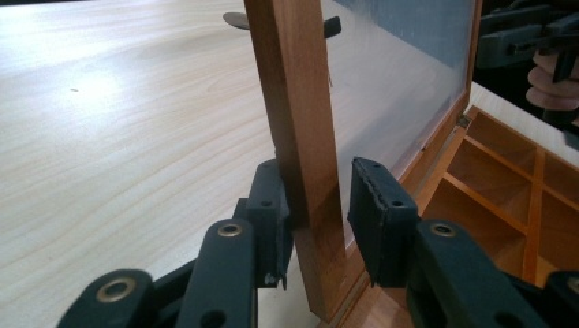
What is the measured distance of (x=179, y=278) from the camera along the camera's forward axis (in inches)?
2.57

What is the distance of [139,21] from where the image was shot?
0.312 metres

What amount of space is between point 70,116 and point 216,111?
4.01 inches

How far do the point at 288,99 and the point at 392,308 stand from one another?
0.519ft

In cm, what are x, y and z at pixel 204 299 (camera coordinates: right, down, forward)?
(-1.4, 2.3, 5.0)

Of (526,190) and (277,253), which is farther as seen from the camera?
(526,190)

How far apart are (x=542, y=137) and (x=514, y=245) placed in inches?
12.93

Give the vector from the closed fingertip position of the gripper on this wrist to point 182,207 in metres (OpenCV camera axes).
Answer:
(-0.076, 0.019, 0.068)

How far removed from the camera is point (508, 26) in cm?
26.0

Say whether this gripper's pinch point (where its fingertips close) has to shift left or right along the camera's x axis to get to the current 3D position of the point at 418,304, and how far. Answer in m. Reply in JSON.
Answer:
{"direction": "right", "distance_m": 0.020}

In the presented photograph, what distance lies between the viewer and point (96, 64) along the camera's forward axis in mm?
247

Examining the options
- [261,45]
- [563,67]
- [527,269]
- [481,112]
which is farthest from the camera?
[481,112]

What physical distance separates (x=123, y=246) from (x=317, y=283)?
0.118 m

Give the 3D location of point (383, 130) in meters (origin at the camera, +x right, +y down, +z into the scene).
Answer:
(0.048, -0.017, 0.152)

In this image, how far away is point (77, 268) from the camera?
0.144 meters

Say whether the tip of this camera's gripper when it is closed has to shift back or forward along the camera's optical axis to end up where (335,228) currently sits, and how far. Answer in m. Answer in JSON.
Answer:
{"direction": "back", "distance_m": 0.021}

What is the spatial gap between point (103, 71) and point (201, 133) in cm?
10.2

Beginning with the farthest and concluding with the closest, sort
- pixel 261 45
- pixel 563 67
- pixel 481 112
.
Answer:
pixel 481 112 > pixel 563 67 > pixel 261 45

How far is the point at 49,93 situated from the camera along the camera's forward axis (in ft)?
0.697

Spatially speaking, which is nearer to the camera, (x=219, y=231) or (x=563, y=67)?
(x=219, y=231)

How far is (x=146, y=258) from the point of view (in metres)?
0.156

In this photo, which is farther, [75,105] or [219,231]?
[75,105]

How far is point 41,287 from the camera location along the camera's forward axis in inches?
5.33

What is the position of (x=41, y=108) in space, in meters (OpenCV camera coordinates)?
(-0.170, -0.038, 0.202)

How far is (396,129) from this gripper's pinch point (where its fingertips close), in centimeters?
8.2

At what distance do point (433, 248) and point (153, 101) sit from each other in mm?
234

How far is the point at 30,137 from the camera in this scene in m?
0.185
